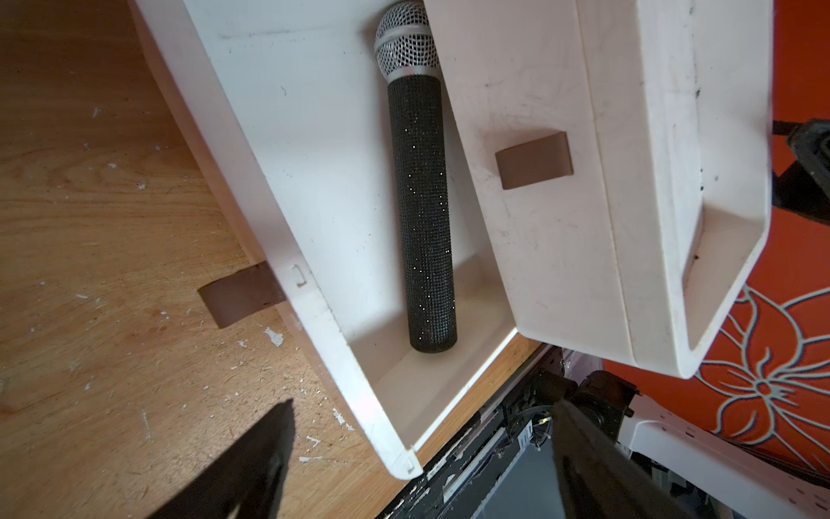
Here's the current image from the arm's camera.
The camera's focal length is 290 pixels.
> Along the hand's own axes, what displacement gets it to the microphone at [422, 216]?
0.1 inches right, 0.6 inches up, 5.4 inches forward
